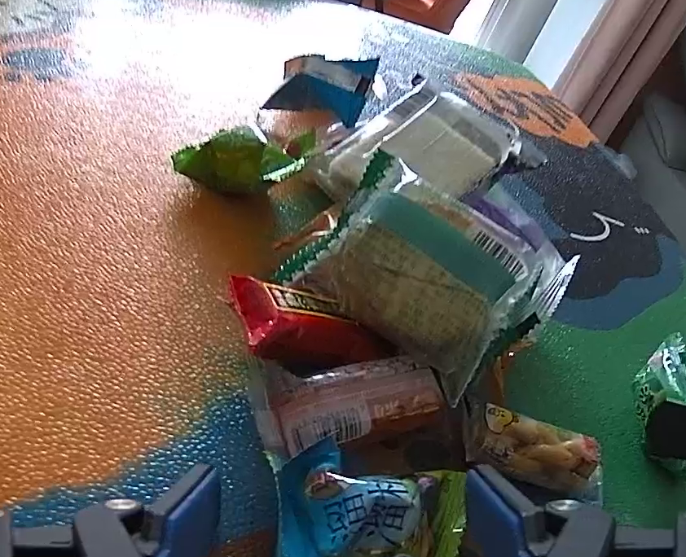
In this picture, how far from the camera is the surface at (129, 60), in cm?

32.7 cm

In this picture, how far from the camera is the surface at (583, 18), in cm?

174.4 cm

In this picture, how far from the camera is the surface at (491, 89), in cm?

50.2 cm

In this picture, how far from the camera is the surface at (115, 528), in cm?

8.4 cm

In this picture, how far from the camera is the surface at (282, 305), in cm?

18.2 cm

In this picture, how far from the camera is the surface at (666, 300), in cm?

34.7 cm

